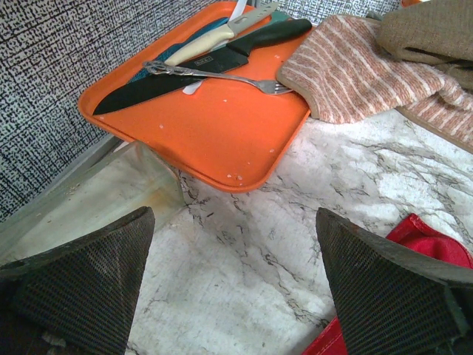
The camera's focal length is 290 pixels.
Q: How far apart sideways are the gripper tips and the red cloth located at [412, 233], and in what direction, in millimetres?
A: right by 152 millimetres
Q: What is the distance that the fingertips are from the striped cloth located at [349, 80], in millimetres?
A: 250 millimetres
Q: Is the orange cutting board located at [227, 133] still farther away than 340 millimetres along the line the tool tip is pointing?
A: no
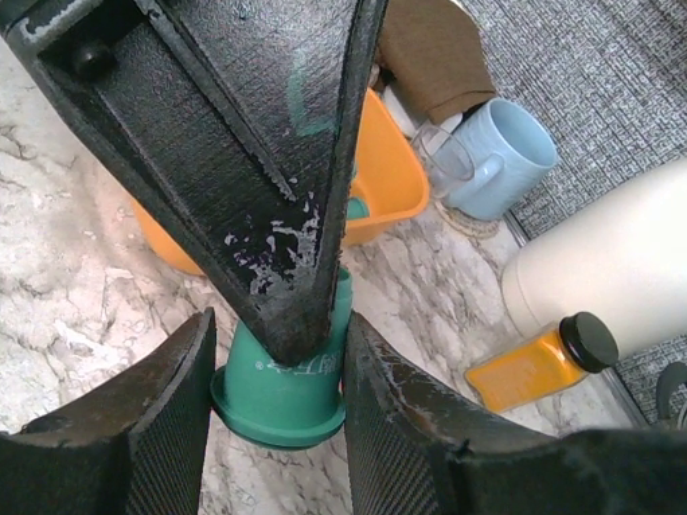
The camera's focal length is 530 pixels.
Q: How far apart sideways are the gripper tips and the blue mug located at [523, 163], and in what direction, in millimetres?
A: right by 226 millimetres
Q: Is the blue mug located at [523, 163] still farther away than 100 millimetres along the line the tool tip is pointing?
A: yes
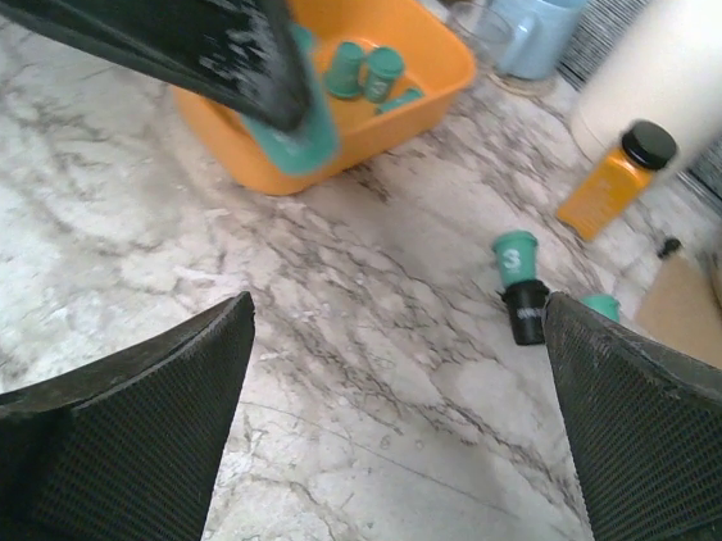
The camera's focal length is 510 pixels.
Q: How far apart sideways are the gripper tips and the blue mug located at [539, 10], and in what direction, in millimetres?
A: right by 135 millimetres
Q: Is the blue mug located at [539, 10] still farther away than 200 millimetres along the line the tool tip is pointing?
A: yes
